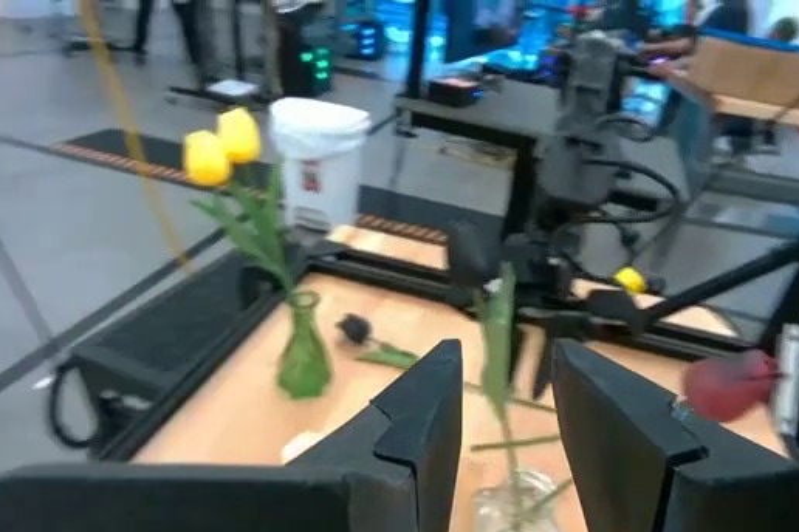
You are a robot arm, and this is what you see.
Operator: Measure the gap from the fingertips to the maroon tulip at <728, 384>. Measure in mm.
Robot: 184
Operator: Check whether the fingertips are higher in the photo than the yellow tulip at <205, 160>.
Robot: no
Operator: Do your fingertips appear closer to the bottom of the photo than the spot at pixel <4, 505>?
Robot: no
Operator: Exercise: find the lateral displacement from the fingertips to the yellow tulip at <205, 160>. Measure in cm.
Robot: 23.5 to the left
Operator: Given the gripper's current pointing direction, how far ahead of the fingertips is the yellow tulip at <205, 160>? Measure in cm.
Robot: 34.6
